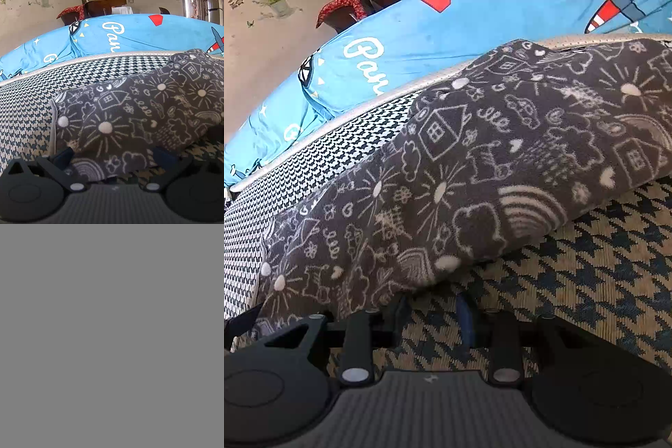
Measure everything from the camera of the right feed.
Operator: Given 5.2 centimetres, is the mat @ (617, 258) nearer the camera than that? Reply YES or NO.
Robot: NO.
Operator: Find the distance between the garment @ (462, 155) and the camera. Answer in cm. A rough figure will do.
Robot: About 18 centimetres.
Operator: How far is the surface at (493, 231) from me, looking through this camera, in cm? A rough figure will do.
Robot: About 14 centimetres.
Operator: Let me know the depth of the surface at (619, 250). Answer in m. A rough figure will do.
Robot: About 0.13 metres.
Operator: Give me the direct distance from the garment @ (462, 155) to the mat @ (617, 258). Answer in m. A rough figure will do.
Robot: About 0.13 metres.
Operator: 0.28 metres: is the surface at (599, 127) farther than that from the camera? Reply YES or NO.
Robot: NO.
